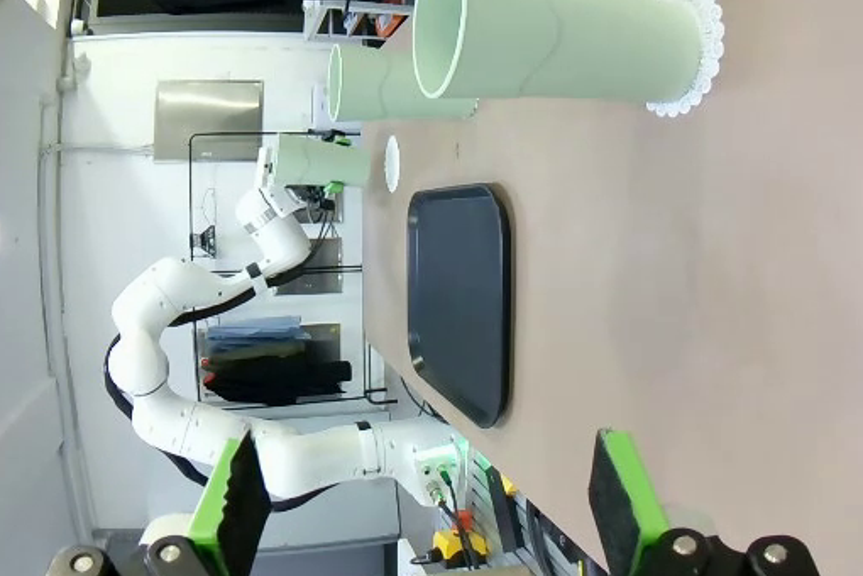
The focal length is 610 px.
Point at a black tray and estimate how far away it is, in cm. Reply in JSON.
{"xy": [457, 226], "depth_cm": 73.1}
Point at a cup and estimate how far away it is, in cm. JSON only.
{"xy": [506, 24], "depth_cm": 27.8}
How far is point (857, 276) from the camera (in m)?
0.233
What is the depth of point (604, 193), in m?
0.439
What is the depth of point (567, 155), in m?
0.487
